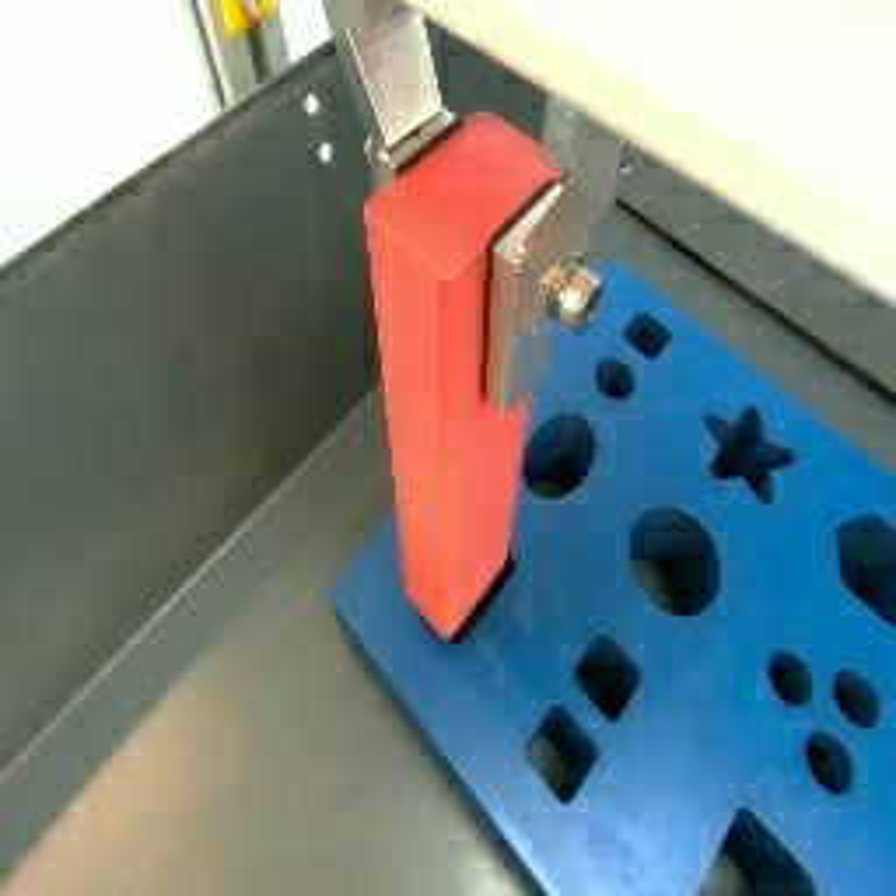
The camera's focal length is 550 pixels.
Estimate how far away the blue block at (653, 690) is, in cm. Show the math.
Real size ≈ 23.0 cm
Opposite edges: (509, 856), (858, 455)
Size in pixels = √((858 - 509)² + (856 - 455)²) = 532 px
Distance = focal length · real size / size in pixels = 550 · 23.0 / 532 = 23.8 cm
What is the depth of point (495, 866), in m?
0.25
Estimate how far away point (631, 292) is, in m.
0.33
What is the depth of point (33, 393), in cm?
22.7
